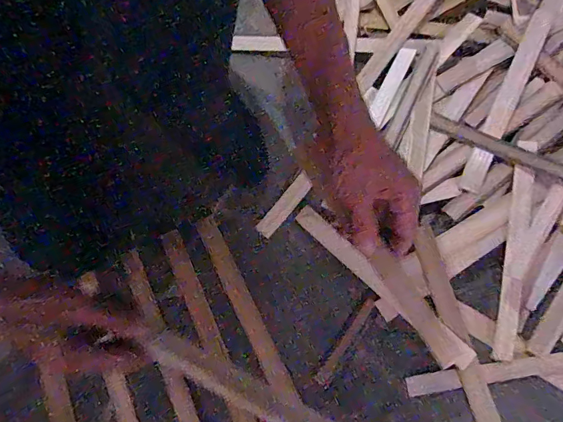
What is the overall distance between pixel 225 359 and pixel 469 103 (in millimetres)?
397

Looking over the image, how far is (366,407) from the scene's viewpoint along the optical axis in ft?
1.34

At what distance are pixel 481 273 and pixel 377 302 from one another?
11.4cm

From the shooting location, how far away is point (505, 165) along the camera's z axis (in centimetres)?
44.4

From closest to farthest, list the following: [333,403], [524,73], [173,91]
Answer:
[173,91] < [333,403] < [524,73]

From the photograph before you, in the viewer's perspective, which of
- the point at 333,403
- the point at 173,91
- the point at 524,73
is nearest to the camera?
the point at 173,91

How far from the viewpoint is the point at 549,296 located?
433 millimetres

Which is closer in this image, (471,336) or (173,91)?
(173,91)

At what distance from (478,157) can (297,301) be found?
254 mm

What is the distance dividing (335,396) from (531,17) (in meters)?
0.49

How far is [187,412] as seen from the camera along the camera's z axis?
1.272ft

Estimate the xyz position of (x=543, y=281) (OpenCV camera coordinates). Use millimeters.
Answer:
(275, 75, 433)

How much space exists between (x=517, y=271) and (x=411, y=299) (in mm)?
114

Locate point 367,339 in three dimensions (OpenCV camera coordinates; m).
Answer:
(0.090, 0.135, 0.426)

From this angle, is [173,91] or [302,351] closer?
[173,91]

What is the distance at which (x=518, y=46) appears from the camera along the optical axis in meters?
0.49

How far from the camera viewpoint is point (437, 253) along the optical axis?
1.438 feet

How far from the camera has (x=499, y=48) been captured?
498 millimetres

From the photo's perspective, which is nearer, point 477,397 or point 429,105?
point 477,397

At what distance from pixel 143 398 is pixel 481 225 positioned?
39.2 cm

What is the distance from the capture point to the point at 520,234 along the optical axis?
0.43 metres

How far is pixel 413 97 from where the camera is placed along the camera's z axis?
496 mm

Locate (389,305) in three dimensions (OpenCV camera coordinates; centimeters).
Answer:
(11.5, 10.1, 43.1)
